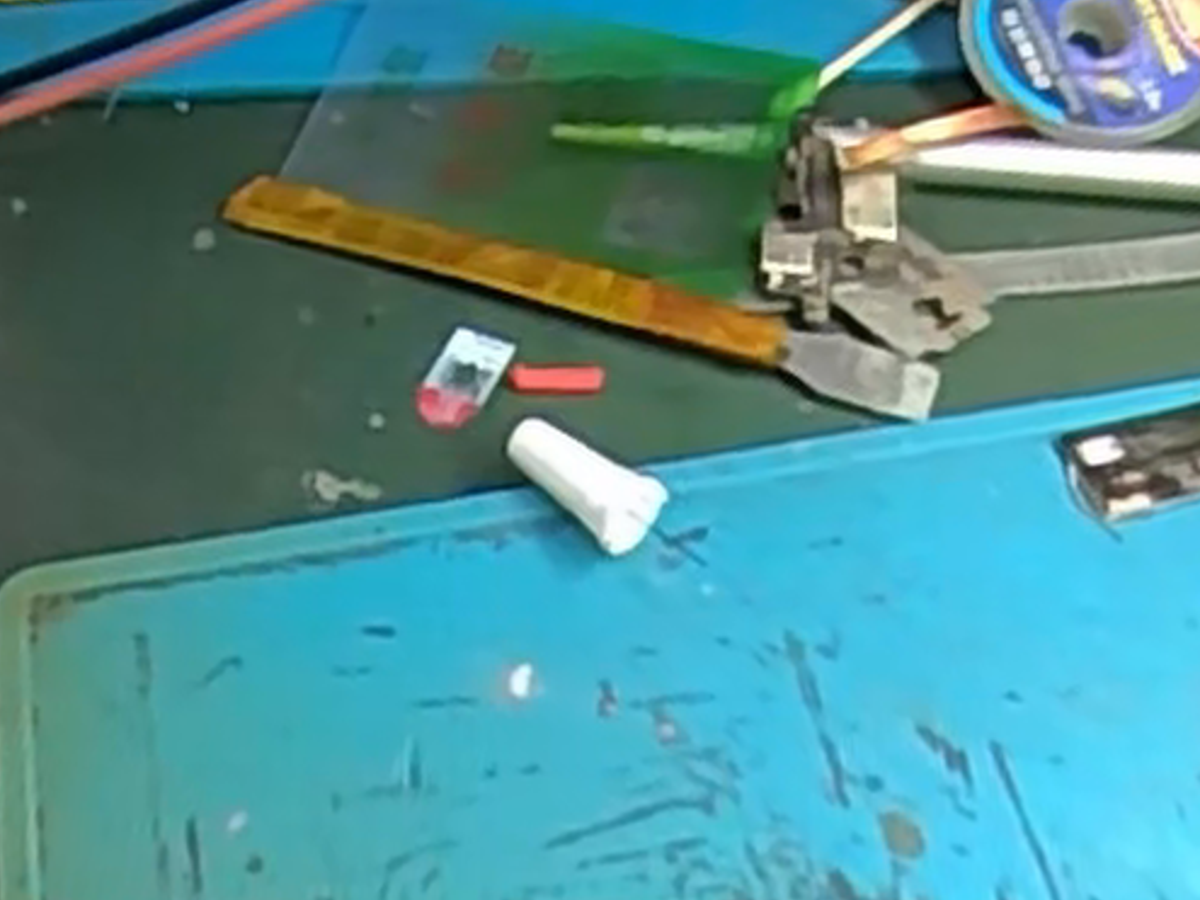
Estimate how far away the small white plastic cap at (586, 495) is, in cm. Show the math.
Opposite edges: (506, 442), (657, 522)
Actual size ~ 2.5 cm
Size in pixels = sqrt((657 - 506)**2 + (522 - 442)**2) = 171 px
Focal length ~ 1910 px
Distance = focal length * actual size / size in pixels = 1910 * 2.5 / 171 = 27.9 cm
